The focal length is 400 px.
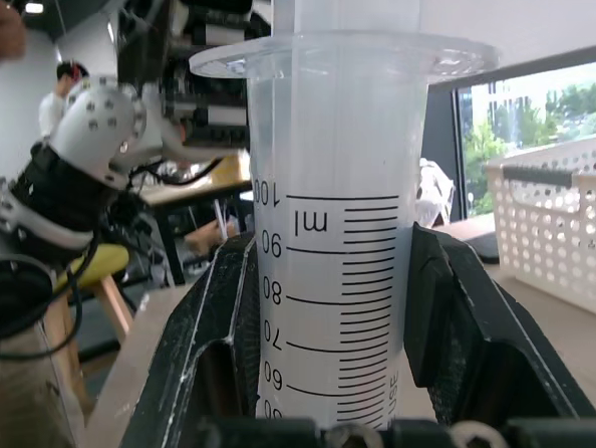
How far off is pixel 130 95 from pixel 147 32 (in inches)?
4.36

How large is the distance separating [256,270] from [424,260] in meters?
0.035

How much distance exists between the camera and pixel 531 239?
1.220 feet

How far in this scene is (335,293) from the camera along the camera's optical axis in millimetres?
77

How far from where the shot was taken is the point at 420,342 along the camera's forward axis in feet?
0.255

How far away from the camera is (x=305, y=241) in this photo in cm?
7.6

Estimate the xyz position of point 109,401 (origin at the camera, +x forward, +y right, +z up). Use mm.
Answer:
(337, -164, -155)

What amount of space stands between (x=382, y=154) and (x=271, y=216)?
0.081 feet

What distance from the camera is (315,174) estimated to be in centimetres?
7.3

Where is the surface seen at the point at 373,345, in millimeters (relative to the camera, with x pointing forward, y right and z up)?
(83, 16, -25)

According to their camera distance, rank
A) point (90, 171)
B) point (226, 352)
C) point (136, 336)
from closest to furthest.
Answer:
1. point (226, 352)
2. point (90, 171)
3. point (136, 336)

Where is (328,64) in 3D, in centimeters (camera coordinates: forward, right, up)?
(6.9, 0.5, 2.8)

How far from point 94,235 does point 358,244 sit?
258 mm

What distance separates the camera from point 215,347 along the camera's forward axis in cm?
6.0

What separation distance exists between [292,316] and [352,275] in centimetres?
1.6

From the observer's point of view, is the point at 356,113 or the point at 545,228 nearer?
the point at 356,113

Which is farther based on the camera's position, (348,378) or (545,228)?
(545,228)

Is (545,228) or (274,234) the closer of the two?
(274,234)

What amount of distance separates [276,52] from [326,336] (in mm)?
55

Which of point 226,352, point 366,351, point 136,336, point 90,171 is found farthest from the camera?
point 136,336

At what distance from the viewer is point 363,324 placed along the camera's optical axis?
8.0 centimetres

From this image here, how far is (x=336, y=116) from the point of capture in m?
0.071

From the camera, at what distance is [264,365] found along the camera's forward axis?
9.1 cm
